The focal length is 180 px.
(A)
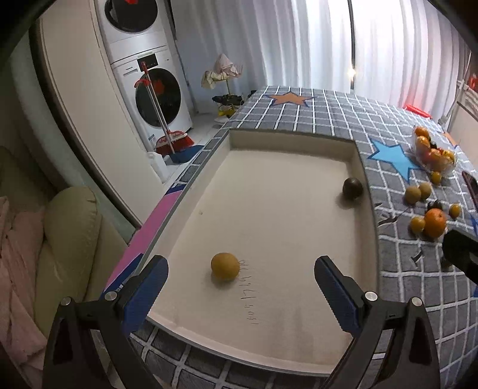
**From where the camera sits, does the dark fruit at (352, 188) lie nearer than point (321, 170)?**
Yes.

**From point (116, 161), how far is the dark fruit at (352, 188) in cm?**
Approx. 90 cm.

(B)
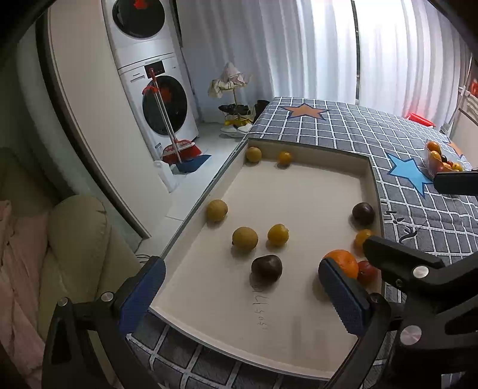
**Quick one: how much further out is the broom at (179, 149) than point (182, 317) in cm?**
Approx. 103 cm.

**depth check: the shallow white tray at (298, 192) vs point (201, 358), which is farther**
The shallow white tray at (298, 192).

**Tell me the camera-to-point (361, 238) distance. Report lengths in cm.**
Approx. 16 cm.

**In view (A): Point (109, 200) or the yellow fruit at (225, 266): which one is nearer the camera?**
The yellow fruit at (225, 266).

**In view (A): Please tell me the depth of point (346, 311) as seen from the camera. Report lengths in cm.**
Approx. 6 cm.

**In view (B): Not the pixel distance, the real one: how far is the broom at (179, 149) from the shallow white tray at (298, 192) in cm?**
Approx. 112 cm.

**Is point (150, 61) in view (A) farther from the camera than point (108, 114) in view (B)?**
Yes.

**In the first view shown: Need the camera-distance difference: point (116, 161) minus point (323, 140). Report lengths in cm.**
Approx. 46 cm.

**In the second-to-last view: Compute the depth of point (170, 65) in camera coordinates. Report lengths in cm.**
Approx. 112 cm.

